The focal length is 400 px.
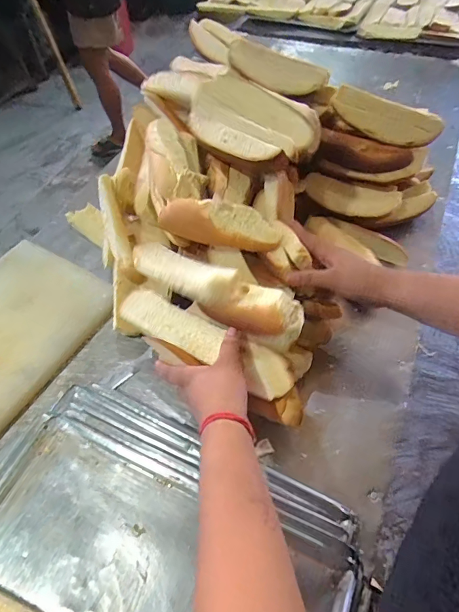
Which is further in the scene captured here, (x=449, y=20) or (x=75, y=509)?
(x=449, y=20)

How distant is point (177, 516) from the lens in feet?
1.21

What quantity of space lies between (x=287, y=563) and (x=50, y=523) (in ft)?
0.80

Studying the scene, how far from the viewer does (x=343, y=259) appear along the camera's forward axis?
17.58 inches

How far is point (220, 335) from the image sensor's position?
41.4 cm

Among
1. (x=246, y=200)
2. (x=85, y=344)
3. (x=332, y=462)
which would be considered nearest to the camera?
(x=332, y=462)

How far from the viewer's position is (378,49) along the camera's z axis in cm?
97.6

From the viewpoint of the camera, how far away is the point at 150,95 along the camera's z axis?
0.58m

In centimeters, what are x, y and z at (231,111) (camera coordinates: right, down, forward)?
(0.3, -23.7, 48.5)

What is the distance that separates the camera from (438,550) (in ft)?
0.62

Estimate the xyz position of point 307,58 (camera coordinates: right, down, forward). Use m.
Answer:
(0.197, -0.621, 0.996)

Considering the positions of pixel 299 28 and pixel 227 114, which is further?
pixel 299 28

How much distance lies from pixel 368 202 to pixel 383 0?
0.94 m

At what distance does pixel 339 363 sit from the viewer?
0.50m

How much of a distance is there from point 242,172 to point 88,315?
0.28 metres

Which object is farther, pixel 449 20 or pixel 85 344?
pixel 449 20

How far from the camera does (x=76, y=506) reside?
380 millimetres

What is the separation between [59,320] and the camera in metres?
0.54

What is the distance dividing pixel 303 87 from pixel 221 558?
1.937 feet

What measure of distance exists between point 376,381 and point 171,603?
32.0 cm

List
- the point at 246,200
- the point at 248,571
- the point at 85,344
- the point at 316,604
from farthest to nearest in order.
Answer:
1. the point at 85,344
2. the point at 246,200
3. the point at 316,604
4. the point at 248,571

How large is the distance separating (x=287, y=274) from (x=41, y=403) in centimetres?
33.7

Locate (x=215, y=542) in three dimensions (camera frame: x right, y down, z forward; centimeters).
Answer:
(-0.9, 14.9, 25.0)
